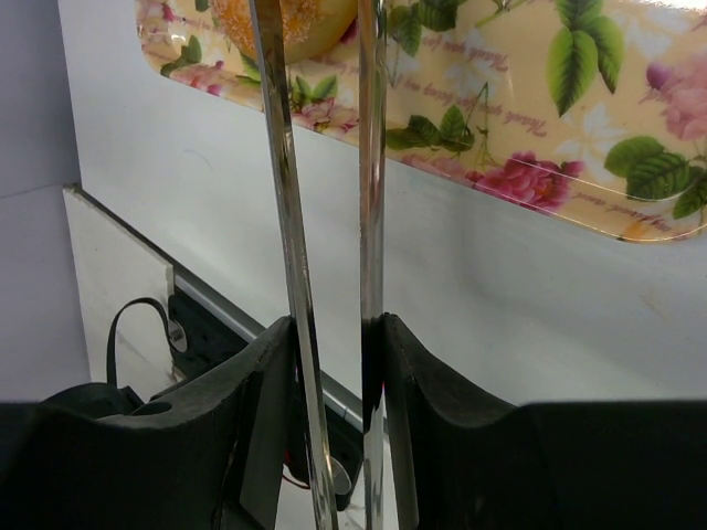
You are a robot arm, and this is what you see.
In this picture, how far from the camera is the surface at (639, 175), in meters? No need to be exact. 0.13 meters
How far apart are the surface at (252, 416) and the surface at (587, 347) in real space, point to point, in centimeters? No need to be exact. 13 centimeters
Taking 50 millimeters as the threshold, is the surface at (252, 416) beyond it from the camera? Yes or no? yes
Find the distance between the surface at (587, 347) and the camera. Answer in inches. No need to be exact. 6 inches
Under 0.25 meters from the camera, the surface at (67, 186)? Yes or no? no
